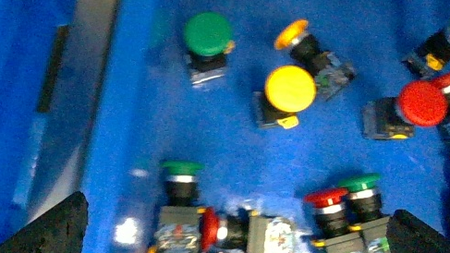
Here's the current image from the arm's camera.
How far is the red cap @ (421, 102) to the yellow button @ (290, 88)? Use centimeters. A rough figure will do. around 10 cm
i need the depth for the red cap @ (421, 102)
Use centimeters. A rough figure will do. around 28 cm
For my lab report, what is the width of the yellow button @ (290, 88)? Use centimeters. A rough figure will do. around 4 cm
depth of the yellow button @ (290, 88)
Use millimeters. around 282 mm
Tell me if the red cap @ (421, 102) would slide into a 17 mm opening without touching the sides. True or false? false
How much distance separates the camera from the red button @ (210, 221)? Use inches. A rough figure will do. around 11 in
